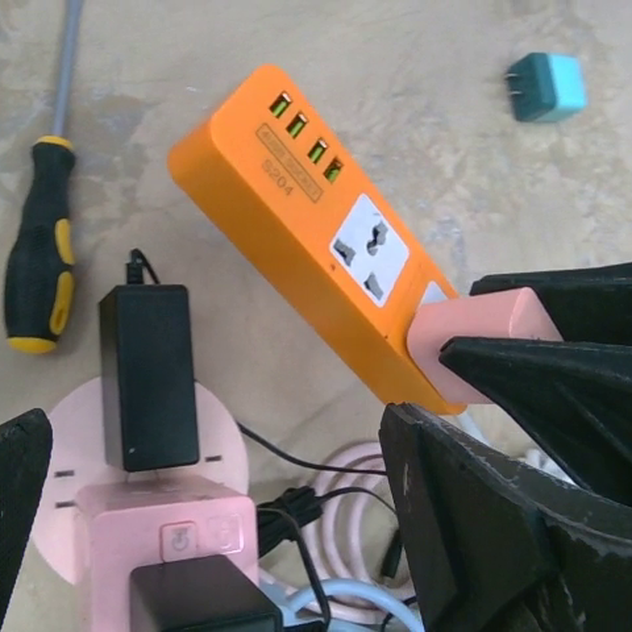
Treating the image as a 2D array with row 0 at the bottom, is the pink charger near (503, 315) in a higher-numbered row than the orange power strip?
No
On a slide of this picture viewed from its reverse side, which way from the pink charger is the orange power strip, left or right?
Right
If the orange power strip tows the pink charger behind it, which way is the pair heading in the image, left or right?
Left
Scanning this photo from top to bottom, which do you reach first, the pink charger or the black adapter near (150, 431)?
The pink charger
